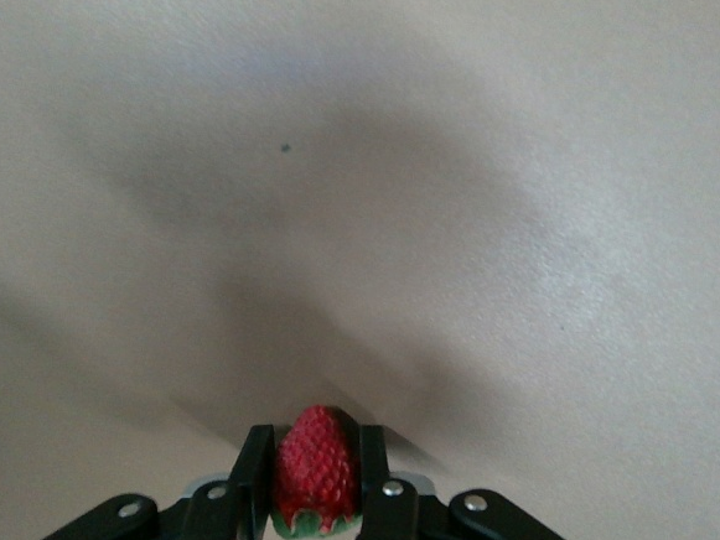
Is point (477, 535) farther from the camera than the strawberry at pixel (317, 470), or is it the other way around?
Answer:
strawberry at pixel (317, 470)
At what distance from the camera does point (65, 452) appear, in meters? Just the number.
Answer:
0.17
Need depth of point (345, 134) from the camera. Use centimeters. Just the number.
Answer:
14
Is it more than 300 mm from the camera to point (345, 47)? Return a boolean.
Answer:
False
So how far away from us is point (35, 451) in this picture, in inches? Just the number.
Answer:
7
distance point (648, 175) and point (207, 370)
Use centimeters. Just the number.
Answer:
14
